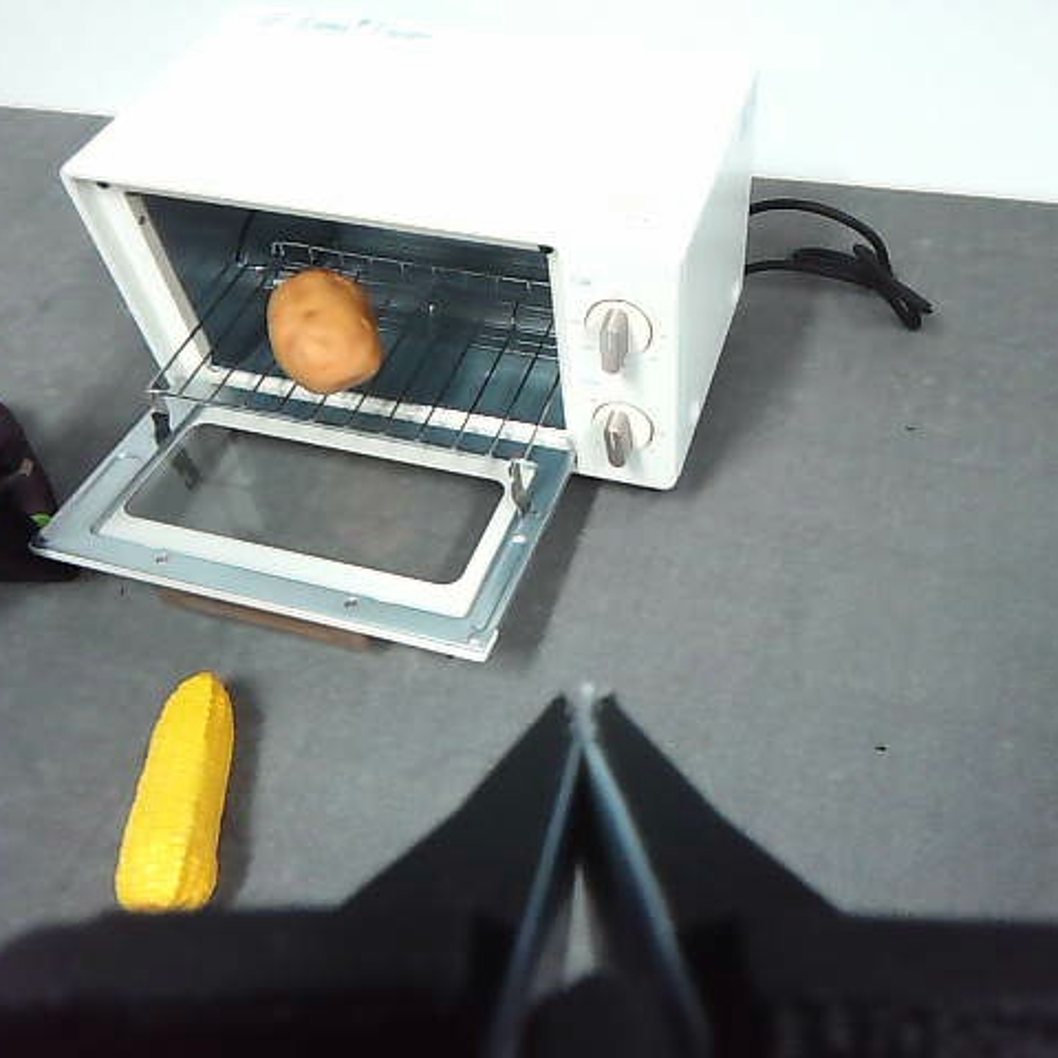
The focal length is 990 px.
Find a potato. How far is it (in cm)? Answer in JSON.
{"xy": [325, 342], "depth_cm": 56.2}
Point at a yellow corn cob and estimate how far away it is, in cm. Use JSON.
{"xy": [168, 865], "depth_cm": 47.4}
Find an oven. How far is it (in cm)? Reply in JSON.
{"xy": [536, 225], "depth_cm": 50.2}
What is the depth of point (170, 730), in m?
0.523
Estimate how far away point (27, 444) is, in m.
0.686
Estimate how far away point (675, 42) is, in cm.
81.5
